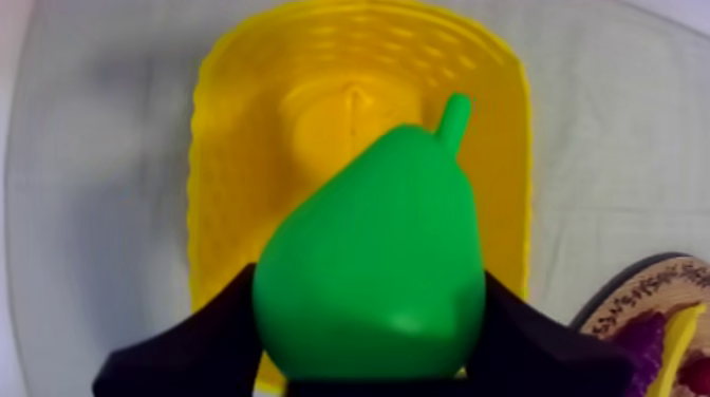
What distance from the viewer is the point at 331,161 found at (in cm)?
31.8

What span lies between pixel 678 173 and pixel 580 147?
14.9 cm

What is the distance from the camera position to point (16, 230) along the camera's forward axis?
298 millimetres

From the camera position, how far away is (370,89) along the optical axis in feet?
1.034

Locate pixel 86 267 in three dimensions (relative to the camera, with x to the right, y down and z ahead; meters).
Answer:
(-0.241, 0.059, 0.305)

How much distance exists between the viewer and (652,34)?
0.341 metres

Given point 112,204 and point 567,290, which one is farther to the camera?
point 567,290

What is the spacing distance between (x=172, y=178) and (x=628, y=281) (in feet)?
1.398

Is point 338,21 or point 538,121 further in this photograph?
point 538,121

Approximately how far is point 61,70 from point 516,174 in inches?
15.49

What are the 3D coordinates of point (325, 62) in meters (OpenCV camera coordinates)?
(-0.021, -0.102, 0.287)

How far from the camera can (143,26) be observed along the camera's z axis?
0.302m

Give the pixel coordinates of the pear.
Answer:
(370, 264)

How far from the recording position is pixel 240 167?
25.8 centimetres

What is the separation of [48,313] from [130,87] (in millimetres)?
232

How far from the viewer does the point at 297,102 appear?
312 millimetres

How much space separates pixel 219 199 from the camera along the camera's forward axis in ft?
0.748

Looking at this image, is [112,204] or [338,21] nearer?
[338,21]
